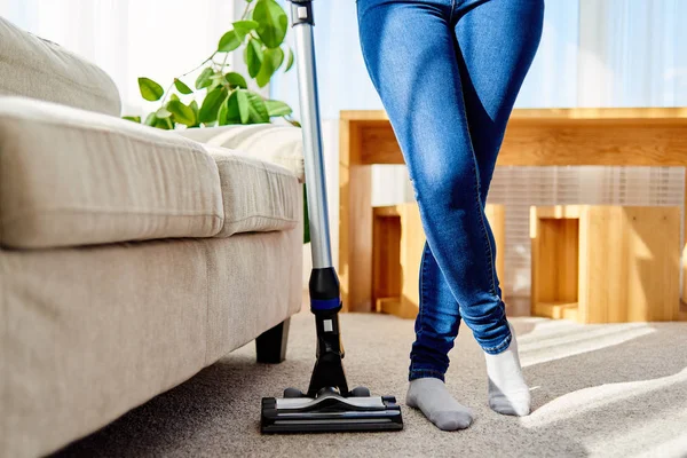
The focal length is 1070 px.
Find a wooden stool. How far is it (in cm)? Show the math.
Location: (606, 263)
Endpoints: (531, 258), (679, 267)
Apparent span = √((679 - 531)² + (267 - 258)²) = 148 px
Real span ≈ 48.5 cm
Depth = focal length · real span / apparent span = 1070 · 48.5 / 148 = 350.6 cm
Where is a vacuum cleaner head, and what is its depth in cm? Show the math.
Location: (330, 412)
Endpoints: (262, 413), (400, 412)
Apparent span = √((400 - 262)² + (413 - 412)²) = 138 px
Real span ≈ 25.9 cm
Depth = focal length · real span / apparent span = 1070 · 25.9 / 138 = 200.8 cm
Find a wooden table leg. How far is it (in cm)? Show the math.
Location: (354, 222)
Endpoints: (345, 119), (358, 309)
Apparent span = √((358 - 345)² + (309 - 119)²) = 190 px
Real span ≈ 68.2 cm
Depth = focal length · real span / apparent span = 1070 · 68.2 / 190 = 384.1 cm
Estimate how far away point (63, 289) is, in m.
1.562
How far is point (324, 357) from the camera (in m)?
2.059
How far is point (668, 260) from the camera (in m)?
3.518
